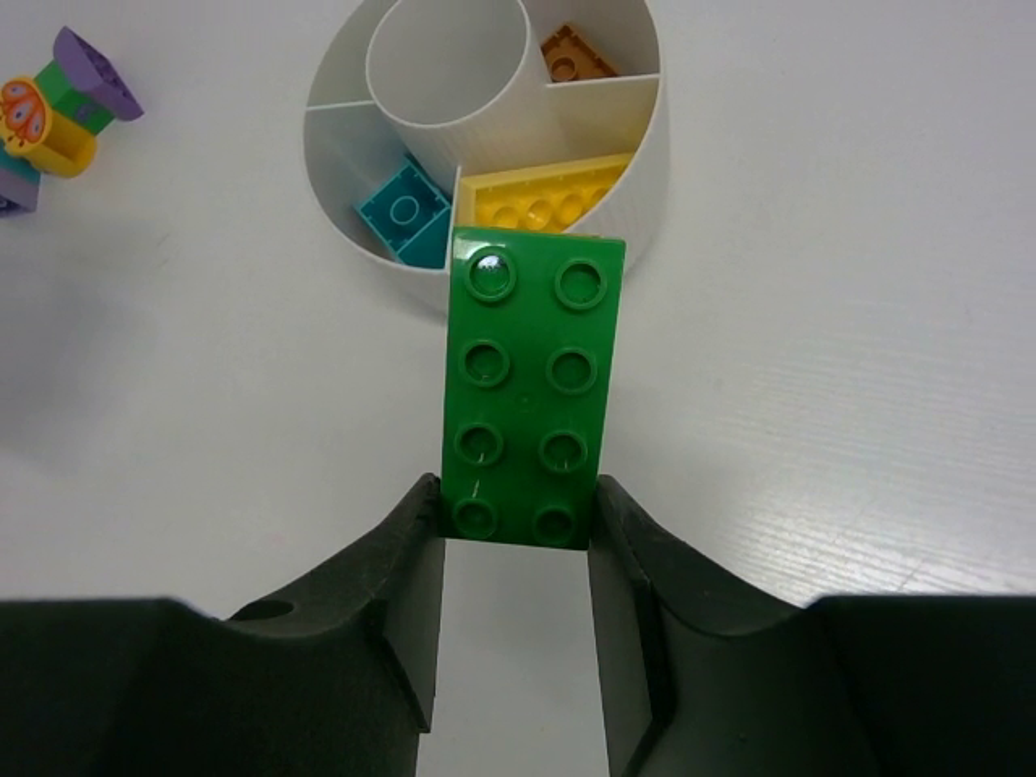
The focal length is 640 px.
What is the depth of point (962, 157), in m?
0.282
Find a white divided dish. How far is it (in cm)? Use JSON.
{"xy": [441, 81], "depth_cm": 26.4}
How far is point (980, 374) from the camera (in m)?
0.262
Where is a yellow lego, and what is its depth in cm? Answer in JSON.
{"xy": [547, 198], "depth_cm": 24.2}
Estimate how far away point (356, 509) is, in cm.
32.1
